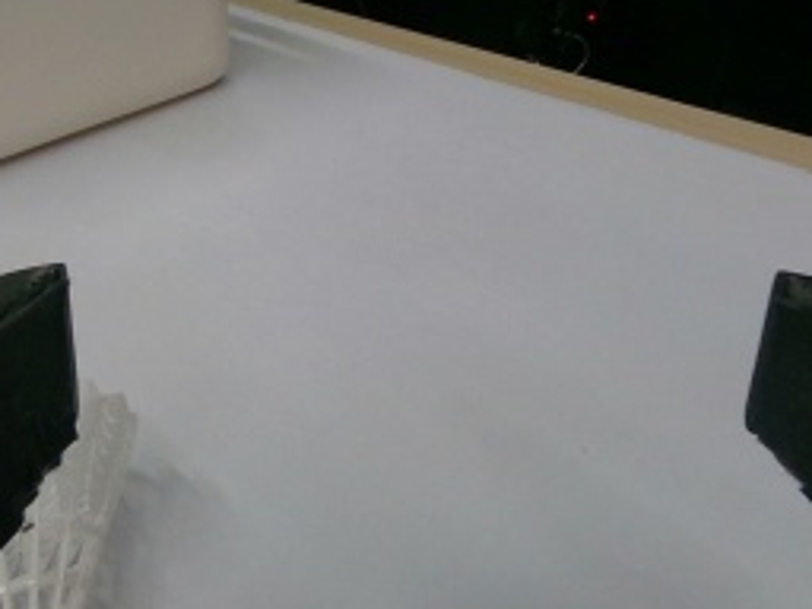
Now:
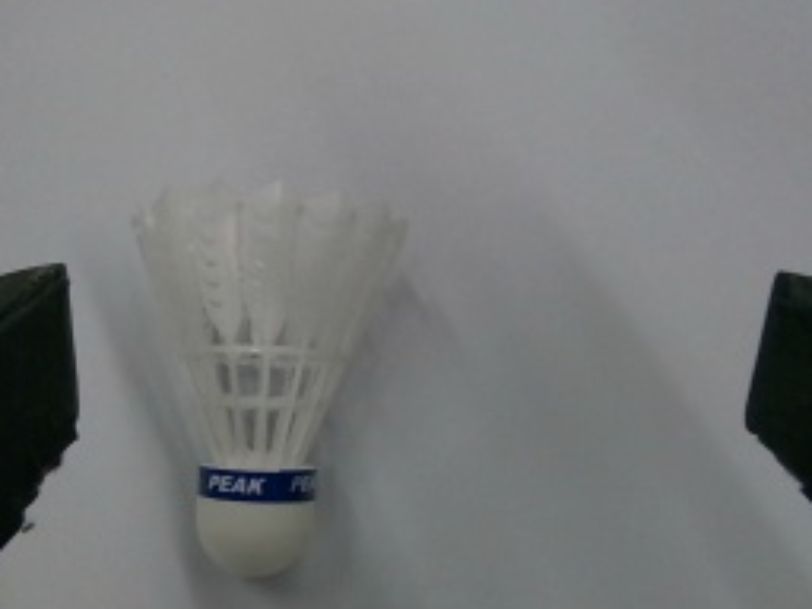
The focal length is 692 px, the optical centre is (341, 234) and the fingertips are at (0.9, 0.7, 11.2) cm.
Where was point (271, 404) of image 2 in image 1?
[41, 581]
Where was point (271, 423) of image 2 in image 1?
[42, 602]
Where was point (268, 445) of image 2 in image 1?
out of view
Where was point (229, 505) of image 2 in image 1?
out of view
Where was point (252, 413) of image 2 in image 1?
[23, 597]
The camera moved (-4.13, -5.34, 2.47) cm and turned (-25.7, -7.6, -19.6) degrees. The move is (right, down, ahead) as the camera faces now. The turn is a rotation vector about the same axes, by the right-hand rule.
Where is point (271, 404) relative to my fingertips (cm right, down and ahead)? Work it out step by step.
In image 1: (41, 581)
Lens distortion: small
Corrected for the turn = (41, 581) rotated by (25.7, 7.6, 19.6) degrees = (127, 155)
Shift in y = 155 - 404 = -249 px
Pixels from centre = 155 - 234 = -79 px
Depth = (focal length * move down - pixels from centre * move ahead) / shift = (692 * (-5.34) - (-79) * 2.47) / (-249) = (-3695.28 - (-195.13)) / (-249) = -3500.15 / (-249) = 14.1 cm
Right of the camera = (x - centre x) * depth / focal length = (271 - 341) * 14.1 / 692 = -1.4 cm
Down from the camera = (y - centre y) * depth / focal length = (404 - 234) * 14.1 / 692 = 3.5 cm
Offset = (right, down, depth) - fingertips = (-1.4, 3.5, 14.1) - (0.9, 0.7, 11.2) = (-2.3, 2.8, 2.9) cm
Is that point where the fingertips would close? no
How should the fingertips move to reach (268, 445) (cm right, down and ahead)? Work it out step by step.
In image 1: out of view, so can't triangulate
Depth by eye ≈ 14.8 cm
Right of the camera = (x - centre x) * depth / focal length = (268 - 341) * 14.8 / 692 = -1.6 cm
Down from the camera = (y - centre y) * depth / focal length = (445 - 234) * 14.8 / 692 = 4.5 cm
Offset = (right, down, depth) - fingertips = (-1.6, 4.5, 14.8) - (0.9, 0.7, 11.2) = (-2.5, 3.8, 3.6) cm
Is that point where the fingertips would close? no
